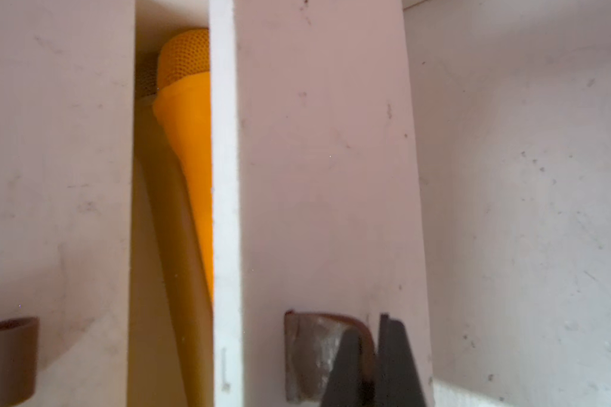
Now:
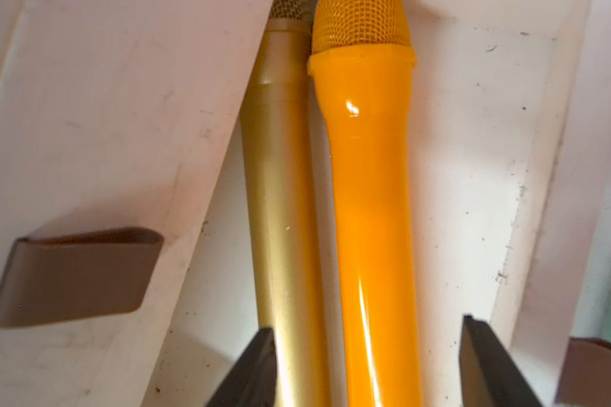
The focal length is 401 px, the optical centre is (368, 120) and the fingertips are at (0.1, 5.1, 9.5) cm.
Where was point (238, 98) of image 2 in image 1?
[124, 163]
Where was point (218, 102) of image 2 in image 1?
[92, 173]
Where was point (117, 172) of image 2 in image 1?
out of view
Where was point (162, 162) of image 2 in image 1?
[33, 246]
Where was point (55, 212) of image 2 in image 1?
out of view
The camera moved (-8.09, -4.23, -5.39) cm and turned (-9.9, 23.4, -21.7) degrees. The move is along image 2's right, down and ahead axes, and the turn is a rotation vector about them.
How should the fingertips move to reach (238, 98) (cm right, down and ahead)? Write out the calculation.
Match in image 1: (124, 163)
Lens distortion: small
With the camera's turn undone = (124, 163) rotated by (9.9, -23.4, 21.7) degrees = (-187, -85)
Parallax in x = -187 - 238 = -425 px
Pixels from centre = -187 - 368 = -555 px
Depth = (focal length * move right - pixels from centre * move ahead) / parallax = (401 * (-8.09) - (-555) * (-5.39)) / (-425) = (-3244.09 - 2991.45) / (-425) = -6235.54 / (-425) = 14.7 cm
Right of the camera = (x - centre x) * depth / focal length = (238 - 368) * 14.7 / 401 = -4.8 cm
Down from the camera = (y - centre y) * depth / focal length = (98 - 120) * 14.7 / 401 = -0.8 cm
From the fingertips = (right, down, depth) - fingertips = (-4.8, -0.8, 14.7) - (0.1, 5.1, 9.5) = (-4.9, -5.9, 5.2) cm
Would closing now pinch that exact spot? no
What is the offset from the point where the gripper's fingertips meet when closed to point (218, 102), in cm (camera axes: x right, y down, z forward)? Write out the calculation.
Match in image 1: (92, 173)
Lens distortion: small
With the camera's turn undone = (92, 173) rotated by (9.9, -23.4, 21.7) degrees = (-264, -97)
Parallax in x = -264 - 218 = -482 px
Pixels from centre = -264 - 368 = -632 px
Depth = (focal length * move right - pixels from centre * move ahead) / parallax = (401 * (-8.09) - (-632) * (-5.39)) / (-482) = (-3244.09 - 3406.48) / (-482) = -6650.57 / (-482) = 13.8 cm
Right of the camera = (x - centre x) * depth / focal length = (218 - 368) * 13.8 / 401 = -5.2 cm
Down from the camera = (y - centre y) * depth / focal length = (102 - 120) * 13.8 / 401 = -0.6 cm
From the fingertips = (right, down, depth) - fingertips = (-5.2, -0.6, 13.8) - (0.1, 5.1, 9.5) = (-5.3, -5.7, 4.3) cm
Would closing now pinch that exact spot? no
